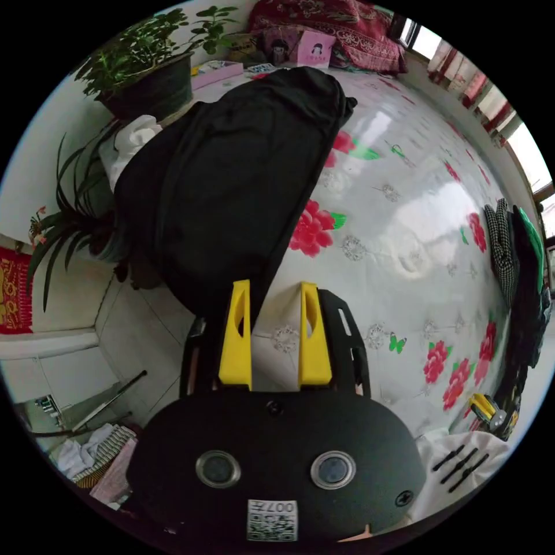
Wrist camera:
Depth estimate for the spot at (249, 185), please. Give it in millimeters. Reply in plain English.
The camera sees the spot at (249, 185) at a depth of 164 mm.
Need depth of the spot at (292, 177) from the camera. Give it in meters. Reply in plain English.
The distance between the lens and the spot at (292, 177) is 0.172 m.
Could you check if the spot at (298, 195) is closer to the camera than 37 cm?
Yes.
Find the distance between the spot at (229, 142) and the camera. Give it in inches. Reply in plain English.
The distance from the camera to the spot at (229, 142) is 6.5 in.
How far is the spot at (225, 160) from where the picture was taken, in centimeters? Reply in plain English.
Relative to the camera, the spot at (225, 160) sits at a depth of 16.3 cm.
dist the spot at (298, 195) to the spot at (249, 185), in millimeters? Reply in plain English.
Measured in 3D, the distance from the spot at (298, 195) to the spot at (249, 185) is 57 mm.
